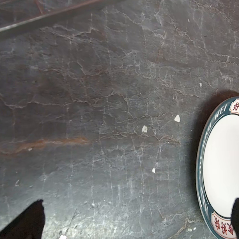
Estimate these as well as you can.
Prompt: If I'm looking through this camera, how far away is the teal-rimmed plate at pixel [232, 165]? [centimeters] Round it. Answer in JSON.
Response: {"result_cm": 26}

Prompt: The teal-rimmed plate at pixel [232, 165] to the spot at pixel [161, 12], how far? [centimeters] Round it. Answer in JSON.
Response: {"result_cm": 22}

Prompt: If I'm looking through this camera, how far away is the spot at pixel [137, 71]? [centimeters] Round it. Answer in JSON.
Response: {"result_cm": 20}

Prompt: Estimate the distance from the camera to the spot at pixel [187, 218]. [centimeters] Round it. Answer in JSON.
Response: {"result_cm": 23}

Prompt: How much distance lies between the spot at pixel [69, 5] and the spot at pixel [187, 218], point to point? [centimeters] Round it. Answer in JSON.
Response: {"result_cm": 25}

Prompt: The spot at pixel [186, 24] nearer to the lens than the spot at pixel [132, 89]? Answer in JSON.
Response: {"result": false}

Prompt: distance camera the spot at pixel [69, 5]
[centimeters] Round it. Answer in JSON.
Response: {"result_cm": 17}

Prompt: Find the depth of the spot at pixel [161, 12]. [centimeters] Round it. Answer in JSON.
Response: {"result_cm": 21}

